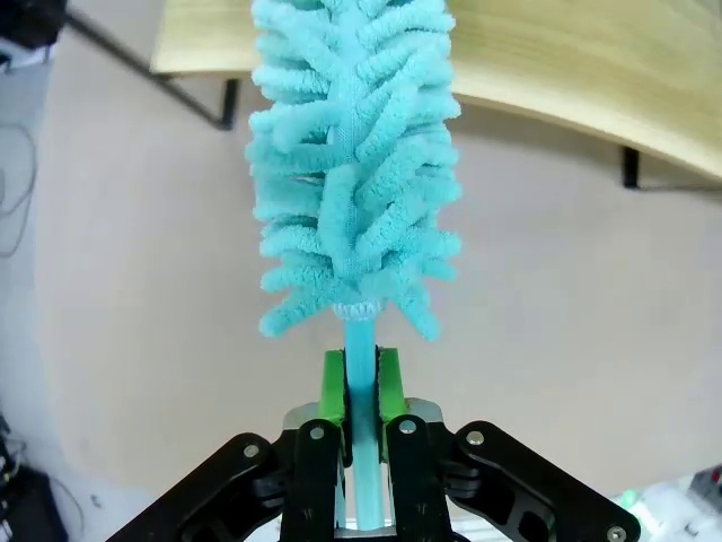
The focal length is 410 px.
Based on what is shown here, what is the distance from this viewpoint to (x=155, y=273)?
0.344 m

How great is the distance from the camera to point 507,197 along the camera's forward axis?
35.9 centimetres

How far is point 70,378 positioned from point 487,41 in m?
0.476

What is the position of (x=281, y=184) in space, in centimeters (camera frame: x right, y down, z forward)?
(-2.1, -2.4, 10.4)

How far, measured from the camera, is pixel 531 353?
1.269 feet

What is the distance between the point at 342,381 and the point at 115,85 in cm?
36.3

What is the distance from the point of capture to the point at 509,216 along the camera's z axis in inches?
14.26

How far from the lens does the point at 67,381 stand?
0.352 m

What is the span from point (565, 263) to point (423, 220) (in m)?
0.318

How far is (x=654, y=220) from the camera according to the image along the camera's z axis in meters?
0.376

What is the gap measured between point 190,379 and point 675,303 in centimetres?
55.3

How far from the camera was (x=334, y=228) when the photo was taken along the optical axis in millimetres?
103

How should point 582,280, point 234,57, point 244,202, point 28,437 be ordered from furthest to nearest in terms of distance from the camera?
point 28,437 > point 582,280 > point 244,202 > point 234,57

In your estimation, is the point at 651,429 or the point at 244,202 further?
the point at 651,429

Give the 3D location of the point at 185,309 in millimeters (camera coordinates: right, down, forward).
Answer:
(-161, 30, 352)

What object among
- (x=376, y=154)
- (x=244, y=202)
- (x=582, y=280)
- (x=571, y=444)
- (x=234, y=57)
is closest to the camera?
(x=376, y=154)

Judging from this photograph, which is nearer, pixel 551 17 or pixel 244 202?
pixel 551 17

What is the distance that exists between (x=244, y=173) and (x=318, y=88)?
0.256 m

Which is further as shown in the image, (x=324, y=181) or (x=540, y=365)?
(x=540, y=365)

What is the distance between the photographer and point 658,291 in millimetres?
391

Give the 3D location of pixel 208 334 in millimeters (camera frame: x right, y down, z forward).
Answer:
(-141, 53, 357)

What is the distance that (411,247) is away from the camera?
0.369 ft

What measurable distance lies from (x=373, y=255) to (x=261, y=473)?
0.065 m
